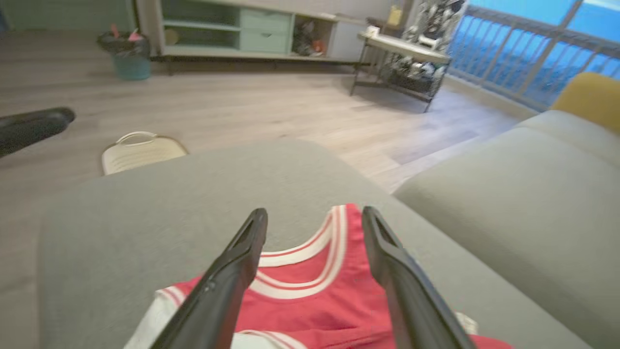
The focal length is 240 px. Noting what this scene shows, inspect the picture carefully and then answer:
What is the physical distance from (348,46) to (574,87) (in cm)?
201.3

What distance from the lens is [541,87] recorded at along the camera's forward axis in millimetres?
2792

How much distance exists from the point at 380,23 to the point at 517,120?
76.23 inches

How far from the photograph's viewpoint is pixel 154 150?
2.840 ft

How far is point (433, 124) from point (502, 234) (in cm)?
176.0

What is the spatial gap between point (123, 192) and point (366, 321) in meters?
0.372

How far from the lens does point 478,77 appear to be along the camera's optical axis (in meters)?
3.269

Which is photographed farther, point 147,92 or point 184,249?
point 147,92

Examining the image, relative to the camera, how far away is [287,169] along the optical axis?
17.84 inches

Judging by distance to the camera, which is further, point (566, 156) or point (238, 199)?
point (566, 156)

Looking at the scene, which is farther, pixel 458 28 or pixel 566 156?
pixel 458 28

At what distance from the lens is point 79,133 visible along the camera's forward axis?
40.78 inches

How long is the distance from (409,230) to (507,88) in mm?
3896

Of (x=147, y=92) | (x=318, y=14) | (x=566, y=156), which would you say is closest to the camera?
(x=566, y=156)

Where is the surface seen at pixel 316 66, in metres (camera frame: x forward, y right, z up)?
(2.705, 0.064, 1.448)

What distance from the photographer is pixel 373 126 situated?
1.700m

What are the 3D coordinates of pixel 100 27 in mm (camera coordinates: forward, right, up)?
(2065, -1907, 1516)

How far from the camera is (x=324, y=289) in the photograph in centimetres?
26.0

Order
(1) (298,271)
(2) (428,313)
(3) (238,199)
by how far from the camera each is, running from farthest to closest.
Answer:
(3) (238,199), (1) (298,271), (2) (428,313)

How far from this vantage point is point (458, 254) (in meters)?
0.366

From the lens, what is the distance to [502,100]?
299.1 cm

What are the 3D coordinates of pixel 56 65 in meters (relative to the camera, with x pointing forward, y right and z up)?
(1.499, -1.699, 0.861)

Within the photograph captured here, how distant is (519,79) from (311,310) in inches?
161.44
